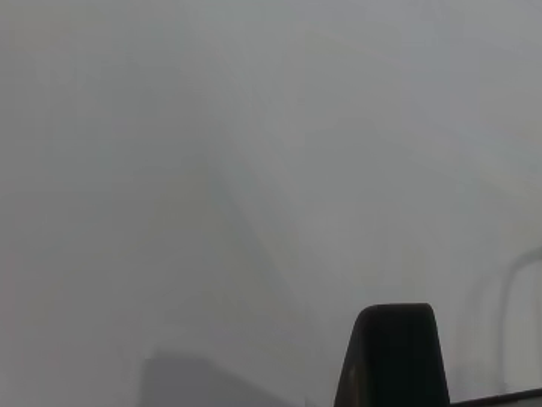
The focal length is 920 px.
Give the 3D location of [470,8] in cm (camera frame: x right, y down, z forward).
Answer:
(9.7, -9.6, 46.0)

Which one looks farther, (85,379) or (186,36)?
(186,36)

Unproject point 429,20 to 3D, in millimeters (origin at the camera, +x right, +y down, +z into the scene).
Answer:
(73, -86, 436)

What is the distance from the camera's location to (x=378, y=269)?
1.086 feet

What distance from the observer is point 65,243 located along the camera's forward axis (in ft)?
0.883

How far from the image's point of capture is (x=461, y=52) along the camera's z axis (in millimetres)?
435

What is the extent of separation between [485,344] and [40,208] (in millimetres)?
167

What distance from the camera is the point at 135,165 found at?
29.9cm

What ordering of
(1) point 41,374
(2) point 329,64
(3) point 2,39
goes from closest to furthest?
(1) point 41,374, (3) point 2,39, (2) point 329,64

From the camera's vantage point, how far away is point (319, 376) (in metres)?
0.293

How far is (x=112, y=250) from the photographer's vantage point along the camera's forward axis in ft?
0.908

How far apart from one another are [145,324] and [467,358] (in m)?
0.123

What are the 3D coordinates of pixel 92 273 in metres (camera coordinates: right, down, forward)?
(-0.053, 0.021, 0.269)

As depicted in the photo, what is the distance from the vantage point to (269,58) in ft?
1.189

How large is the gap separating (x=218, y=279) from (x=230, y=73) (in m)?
0.092

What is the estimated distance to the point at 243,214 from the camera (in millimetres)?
312

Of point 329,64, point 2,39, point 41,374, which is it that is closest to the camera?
point 41,374

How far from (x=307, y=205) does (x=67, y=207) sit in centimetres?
9.2

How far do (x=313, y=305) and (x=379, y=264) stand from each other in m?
0.038

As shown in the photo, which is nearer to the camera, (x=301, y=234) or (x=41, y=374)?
(x=41, y=374)

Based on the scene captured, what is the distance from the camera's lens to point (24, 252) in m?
0.261

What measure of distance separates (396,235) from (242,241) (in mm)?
68

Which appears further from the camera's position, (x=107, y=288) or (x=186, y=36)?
(x=186, y=36)
